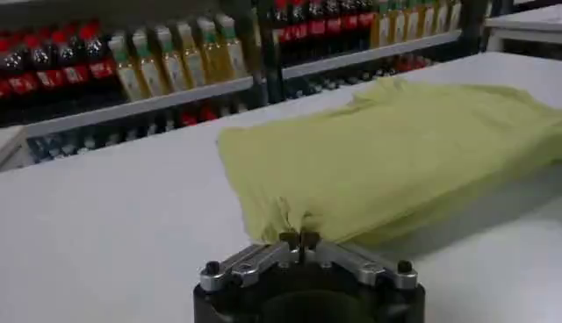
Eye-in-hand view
Question: If I'm looking through this camera, how far away is the spot at pixel (39, 41), in inches?
Answer: Approximately 33.5 inches

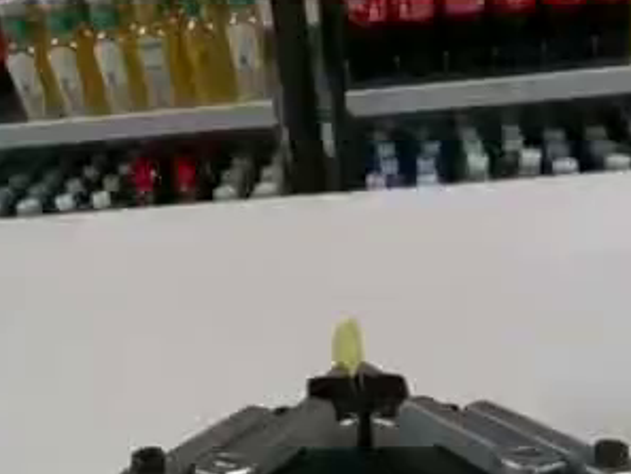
Question: If I'm looking through this camera, how far away is the spot at pixel (470, 83), in inches?
Answer: Approximately 39.9 inches

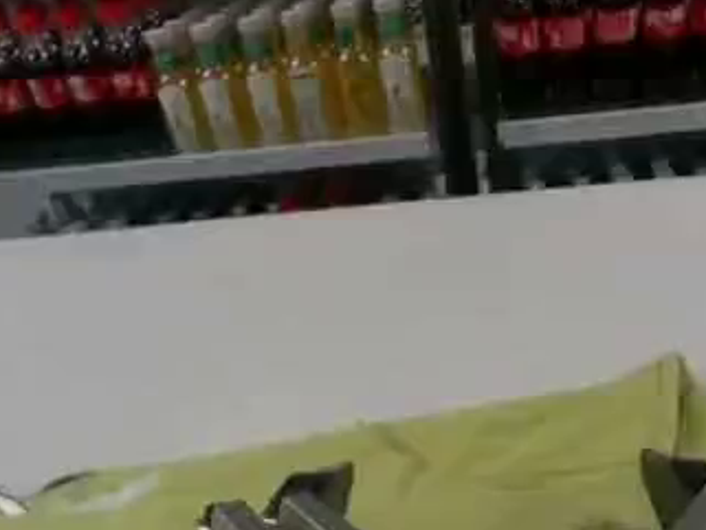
Question: If I'm looking through this camera, how far away is the spot at pixel (599, 146), in inches?
Answer: Approximately 49.7 inches

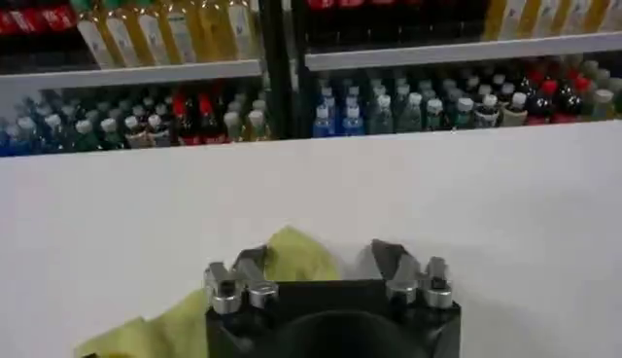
Question: If I'm looking through this camera, how far away is the spot at pixel (598, 59), in inches?
Answer: Approximately 37.1 inches

